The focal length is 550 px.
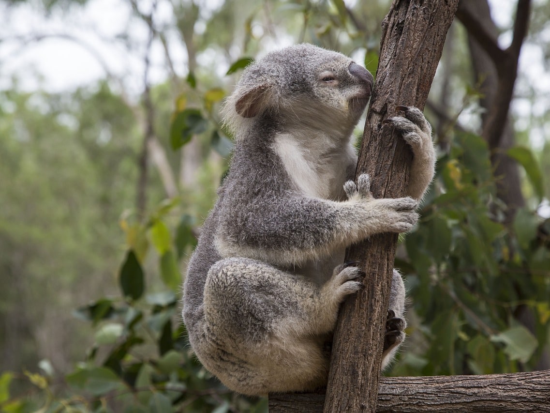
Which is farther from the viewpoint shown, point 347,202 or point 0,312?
point 0,312

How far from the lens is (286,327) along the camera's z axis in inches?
82.3

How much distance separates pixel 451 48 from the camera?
27.0 ft

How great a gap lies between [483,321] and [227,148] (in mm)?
2037

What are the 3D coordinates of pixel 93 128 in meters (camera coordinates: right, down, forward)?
(-4.71, -2.02, 14.14)

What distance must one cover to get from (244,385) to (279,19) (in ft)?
29.8

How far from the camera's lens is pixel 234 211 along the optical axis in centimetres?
226

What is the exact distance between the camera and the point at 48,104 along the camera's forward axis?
49.3ft

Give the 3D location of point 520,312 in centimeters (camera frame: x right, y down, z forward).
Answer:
(194, 84, 439)

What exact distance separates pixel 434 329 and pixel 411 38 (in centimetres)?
202

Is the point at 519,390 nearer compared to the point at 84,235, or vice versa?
the point at 519,390

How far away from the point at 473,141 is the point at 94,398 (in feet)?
9.73

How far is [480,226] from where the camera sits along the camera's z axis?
341cm

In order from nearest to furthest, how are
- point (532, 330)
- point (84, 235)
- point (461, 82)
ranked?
point (532, 330), point (461, 82), point (84, 235)

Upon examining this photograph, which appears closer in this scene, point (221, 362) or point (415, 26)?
point (415, 26)

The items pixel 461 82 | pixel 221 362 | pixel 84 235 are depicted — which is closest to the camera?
pixel 221 362

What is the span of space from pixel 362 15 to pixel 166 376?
572 centimetres

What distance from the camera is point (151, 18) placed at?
5.70 metres

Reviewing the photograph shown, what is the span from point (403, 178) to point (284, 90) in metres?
0.79

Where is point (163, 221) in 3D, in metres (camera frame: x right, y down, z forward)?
(-0.89, 0.12, 4.37)

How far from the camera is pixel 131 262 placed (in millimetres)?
3835

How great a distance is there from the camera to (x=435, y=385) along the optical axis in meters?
2.02

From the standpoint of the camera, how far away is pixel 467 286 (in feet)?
14.0
